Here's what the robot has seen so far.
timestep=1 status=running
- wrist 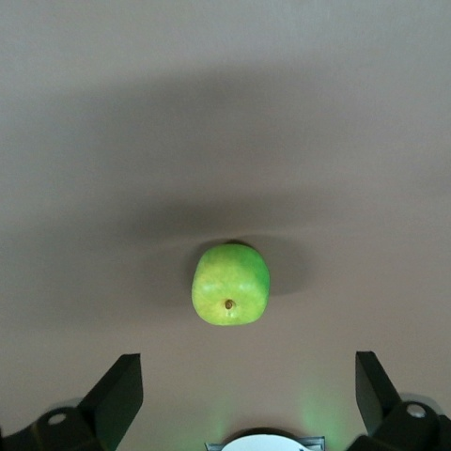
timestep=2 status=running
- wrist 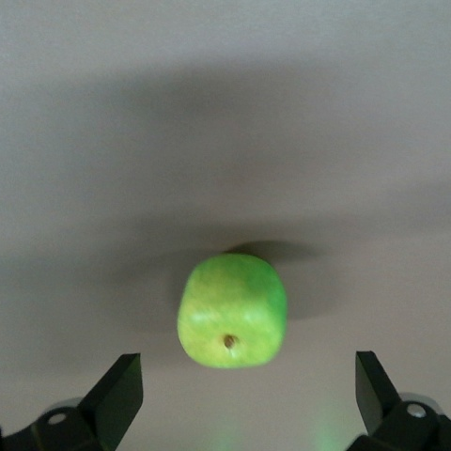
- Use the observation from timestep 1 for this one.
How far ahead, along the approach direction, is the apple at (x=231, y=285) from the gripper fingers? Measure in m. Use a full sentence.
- The apple at (x=231, y=285) lies ahead of the gripper tips, along the gripper axis, by 0.17 metres.
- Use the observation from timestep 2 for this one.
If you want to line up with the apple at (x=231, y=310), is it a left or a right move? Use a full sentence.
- Compared with the jaws, the apple at (x=231, y=310) is off to the left.
